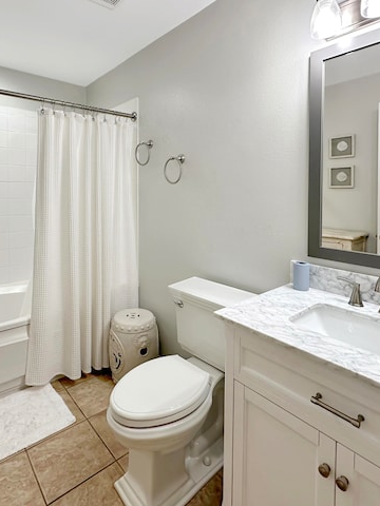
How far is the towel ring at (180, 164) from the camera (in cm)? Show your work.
Endpoints: (177, 154), (171, 184)
Physical size ~ 20.1 cm
Apparent size = sqrt((177 - 171)**2 + (184 - 154)**2) = 31 px
Focal length ~ 310 px
Distance from the camera = focal length * physical size / apparent size = 310 * 20.1 / 31 = 201.0 cm
